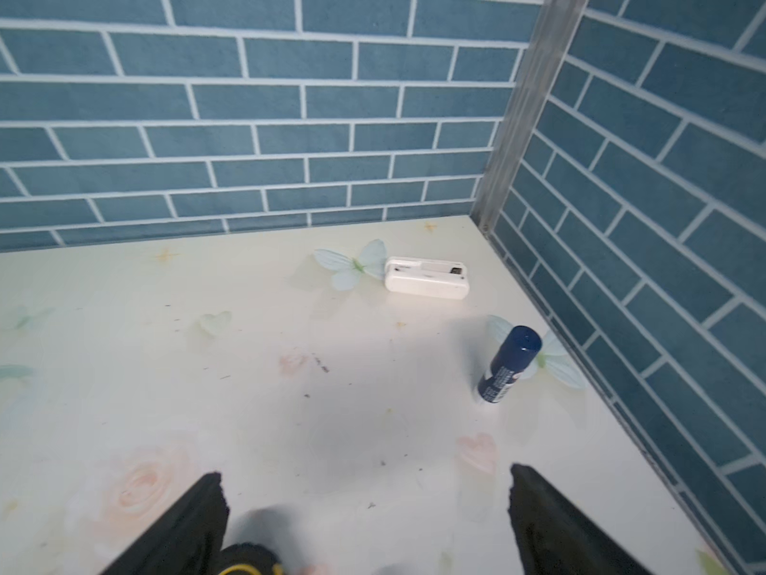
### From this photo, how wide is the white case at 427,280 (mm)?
45 millimetres.

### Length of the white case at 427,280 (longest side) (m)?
0.105 metres.

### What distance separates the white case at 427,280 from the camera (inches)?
15.8 inches.

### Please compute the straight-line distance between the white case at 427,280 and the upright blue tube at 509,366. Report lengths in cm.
15.3 centimetres.

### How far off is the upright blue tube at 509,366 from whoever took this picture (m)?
0.276 metres.

